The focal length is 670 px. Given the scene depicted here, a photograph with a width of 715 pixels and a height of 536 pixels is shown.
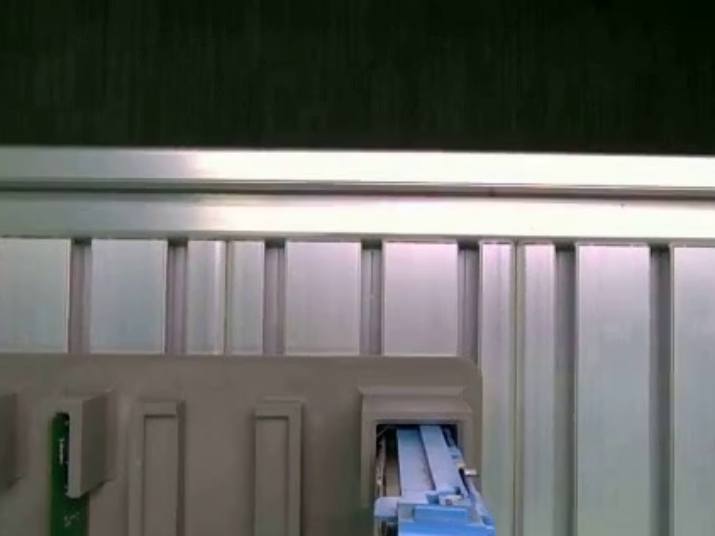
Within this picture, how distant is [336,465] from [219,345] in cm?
6.7

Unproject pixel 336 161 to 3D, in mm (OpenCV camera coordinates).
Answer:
(-8, -43, 273)

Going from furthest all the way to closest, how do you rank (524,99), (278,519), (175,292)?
(524,99), (175,292), (278,519)

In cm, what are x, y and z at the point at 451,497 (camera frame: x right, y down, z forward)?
(2.2, 5.3, 15.2)

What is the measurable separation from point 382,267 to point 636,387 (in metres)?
0.116

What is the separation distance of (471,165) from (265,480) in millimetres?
148

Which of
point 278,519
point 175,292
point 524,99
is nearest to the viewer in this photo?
point 278,519

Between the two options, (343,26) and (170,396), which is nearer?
(170,396)

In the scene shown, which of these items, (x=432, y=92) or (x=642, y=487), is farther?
(x=432, y=92)

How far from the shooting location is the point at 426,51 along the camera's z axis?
1101 millimetres

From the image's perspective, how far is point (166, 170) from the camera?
27.3cm

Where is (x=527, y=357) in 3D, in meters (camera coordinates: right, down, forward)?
(0.070, 0.036, 0.271)

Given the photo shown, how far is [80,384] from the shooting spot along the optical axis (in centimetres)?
26.5

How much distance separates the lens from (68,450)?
24.4 centimetres

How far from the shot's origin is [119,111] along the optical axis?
1115mm

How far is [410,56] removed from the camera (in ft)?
3.614

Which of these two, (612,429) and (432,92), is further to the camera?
(432,92)

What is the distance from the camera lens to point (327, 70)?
1106 mm

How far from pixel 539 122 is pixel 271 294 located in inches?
36.15

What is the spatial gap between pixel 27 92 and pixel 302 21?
46.6 cm

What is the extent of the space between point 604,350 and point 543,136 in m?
0.882

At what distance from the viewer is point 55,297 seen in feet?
0.902

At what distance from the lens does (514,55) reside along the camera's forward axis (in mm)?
1096
